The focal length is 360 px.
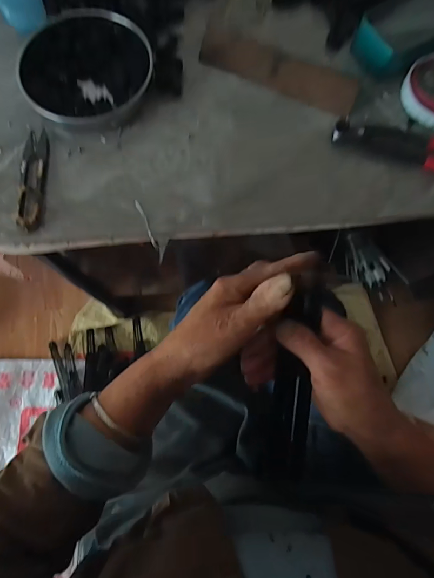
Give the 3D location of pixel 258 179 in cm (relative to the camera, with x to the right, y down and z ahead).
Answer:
(4.3, -11.3, 37.2)

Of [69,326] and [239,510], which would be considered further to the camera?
[69,326]

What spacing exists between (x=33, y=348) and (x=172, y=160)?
0.955 meters

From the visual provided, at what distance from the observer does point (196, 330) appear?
0.907 feet

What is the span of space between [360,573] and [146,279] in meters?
0.975

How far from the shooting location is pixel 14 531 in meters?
0.233

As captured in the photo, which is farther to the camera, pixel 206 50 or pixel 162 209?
pixel 206 50

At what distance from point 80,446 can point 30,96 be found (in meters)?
0.355

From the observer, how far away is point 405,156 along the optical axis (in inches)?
15.12

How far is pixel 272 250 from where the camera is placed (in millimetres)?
1144

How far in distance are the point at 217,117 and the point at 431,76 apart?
9.93 inches

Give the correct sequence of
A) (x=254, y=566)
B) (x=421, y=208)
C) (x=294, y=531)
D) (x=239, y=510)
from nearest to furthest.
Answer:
(x=254, y=566) < (x=294, y=531) < (x=239, y=510) < (x=421, y=208)

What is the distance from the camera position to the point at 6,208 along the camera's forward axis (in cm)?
37.1

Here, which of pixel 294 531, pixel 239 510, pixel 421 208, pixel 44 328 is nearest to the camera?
pixel 294 531

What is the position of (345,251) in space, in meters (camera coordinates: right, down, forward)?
(0.425, -0.124, 1.191)

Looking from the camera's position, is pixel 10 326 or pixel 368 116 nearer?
pixel 368 116

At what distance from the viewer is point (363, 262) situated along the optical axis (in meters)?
1.138

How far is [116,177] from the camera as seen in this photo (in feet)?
1.246

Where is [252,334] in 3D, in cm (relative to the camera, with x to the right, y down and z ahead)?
(2.7, 3.5, 27.8)

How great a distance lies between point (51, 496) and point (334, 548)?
0.204m

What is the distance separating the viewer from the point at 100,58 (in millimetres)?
408

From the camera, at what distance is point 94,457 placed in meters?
0.253

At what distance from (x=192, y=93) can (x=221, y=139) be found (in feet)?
0.224
